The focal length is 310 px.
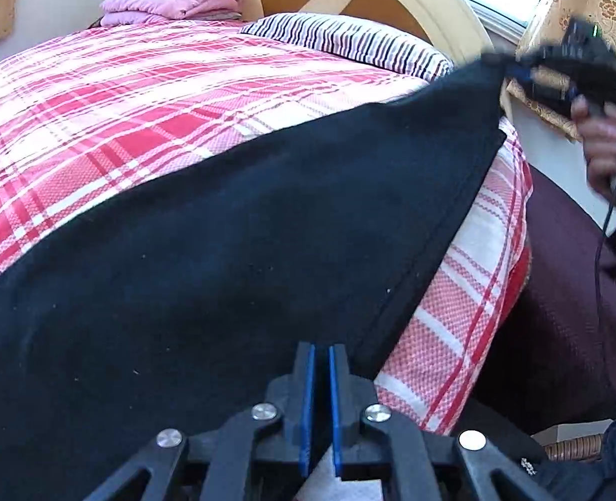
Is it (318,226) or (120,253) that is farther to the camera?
(318,226)

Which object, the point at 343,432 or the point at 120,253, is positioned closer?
the point at 343,432

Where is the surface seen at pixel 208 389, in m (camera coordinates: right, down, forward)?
(-0.036, 0.049, 0.098)

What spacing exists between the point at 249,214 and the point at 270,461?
4.55 inches

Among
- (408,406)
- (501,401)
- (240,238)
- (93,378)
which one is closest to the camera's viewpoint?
(93,378)

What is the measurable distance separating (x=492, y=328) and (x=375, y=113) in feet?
0.624

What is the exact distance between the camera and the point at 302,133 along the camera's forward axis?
0.202 metres

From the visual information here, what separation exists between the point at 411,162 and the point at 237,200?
0.125m

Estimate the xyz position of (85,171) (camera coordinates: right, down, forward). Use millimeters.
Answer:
(-149, -56, 161)

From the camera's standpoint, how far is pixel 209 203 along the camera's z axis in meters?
0.154

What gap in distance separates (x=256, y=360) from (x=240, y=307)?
0.023m

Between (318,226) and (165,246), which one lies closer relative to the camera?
(165,246)

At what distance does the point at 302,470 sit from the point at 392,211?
143 millimetres

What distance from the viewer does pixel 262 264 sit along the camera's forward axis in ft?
0.449

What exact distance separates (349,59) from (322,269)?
714 millimetres

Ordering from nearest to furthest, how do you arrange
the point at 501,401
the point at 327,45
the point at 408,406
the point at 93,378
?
the point at 93,378 → the point at 408,406 → the point at 501,401 → the point at 327,45

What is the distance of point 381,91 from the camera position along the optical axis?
36.0 centimetres

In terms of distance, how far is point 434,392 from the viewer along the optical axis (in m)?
0.126

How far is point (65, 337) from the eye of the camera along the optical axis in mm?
91

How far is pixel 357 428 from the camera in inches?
2.77

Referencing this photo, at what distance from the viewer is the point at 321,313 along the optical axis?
128 millimetres

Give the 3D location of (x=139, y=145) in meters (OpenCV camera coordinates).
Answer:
(-0.122, -0.078, 0.190)

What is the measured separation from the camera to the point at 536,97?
0.762 ft
